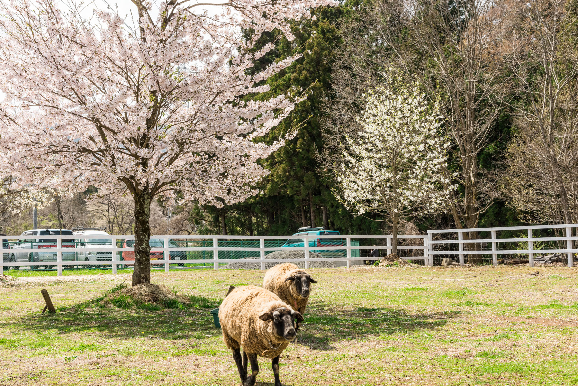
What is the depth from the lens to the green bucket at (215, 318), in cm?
754.7
